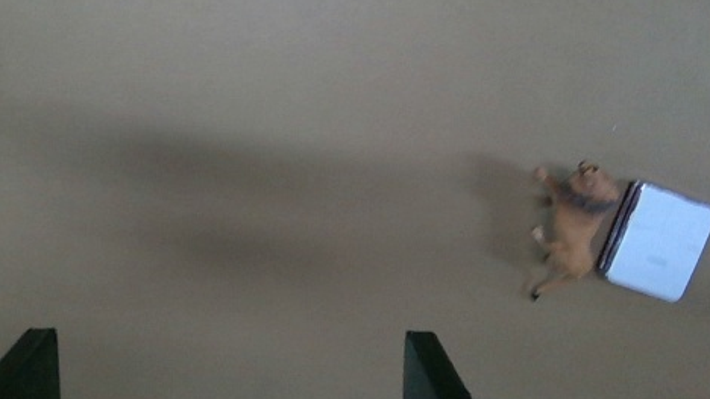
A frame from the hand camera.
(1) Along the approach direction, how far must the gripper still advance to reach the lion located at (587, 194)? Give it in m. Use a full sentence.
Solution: The lion located at (587, 194) lies ahead of the gripper tips, along the gripper axis, by 0.252 m.
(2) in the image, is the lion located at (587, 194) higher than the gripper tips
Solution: Yep.
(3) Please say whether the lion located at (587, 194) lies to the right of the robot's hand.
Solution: Yep.
